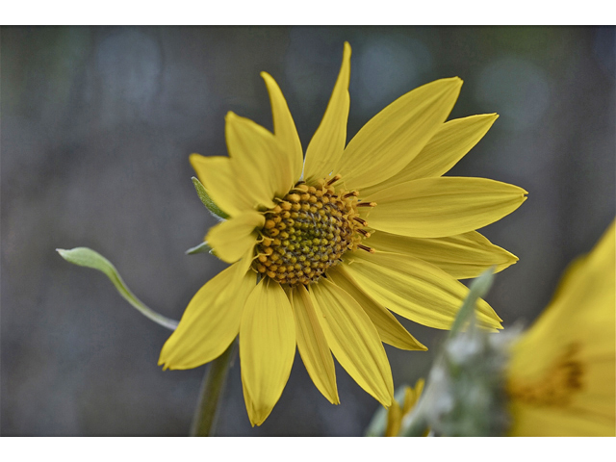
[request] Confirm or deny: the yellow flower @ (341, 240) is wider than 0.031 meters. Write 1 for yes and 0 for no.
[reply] 1
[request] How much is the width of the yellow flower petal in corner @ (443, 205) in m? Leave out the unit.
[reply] 0.010
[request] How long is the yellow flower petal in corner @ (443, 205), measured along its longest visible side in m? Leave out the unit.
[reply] 0.029
